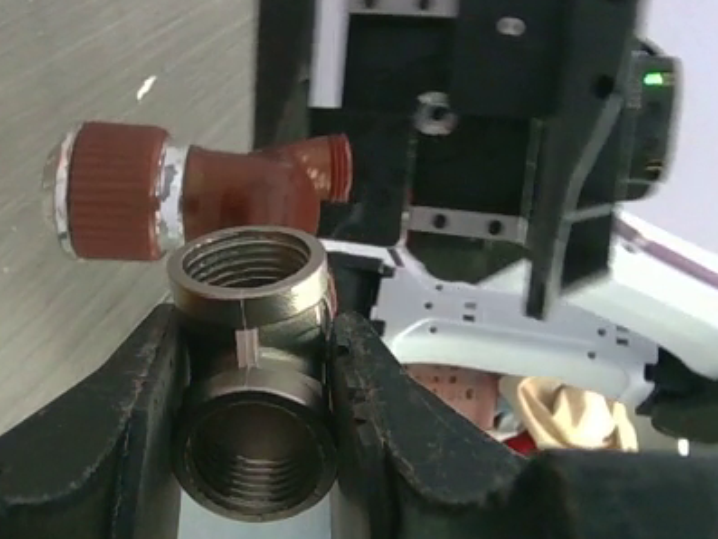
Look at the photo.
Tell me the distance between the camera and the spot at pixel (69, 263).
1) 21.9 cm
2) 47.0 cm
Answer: 2
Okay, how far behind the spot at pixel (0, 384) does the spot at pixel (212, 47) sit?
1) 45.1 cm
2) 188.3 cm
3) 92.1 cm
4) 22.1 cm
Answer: 4
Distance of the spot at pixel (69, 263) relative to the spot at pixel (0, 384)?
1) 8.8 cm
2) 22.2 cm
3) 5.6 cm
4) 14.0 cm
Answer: 1
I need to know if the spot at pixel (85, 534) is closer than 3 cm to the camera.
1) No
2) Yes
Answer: 1
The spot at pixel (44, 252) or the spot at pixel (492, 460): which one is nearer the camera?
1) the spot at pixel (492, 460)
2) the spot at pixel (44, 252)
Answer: 1
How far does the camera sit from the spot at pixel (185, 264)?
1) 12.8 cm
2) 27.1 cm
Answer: 1
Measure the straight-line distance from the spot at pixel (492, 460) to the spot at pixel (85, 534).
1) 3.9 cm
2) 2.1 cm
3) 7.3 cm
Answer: 1
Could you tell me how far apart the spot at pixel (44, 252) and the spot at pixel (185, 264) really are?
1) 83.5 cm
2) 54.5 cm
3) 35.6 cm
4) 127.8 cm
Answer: 3
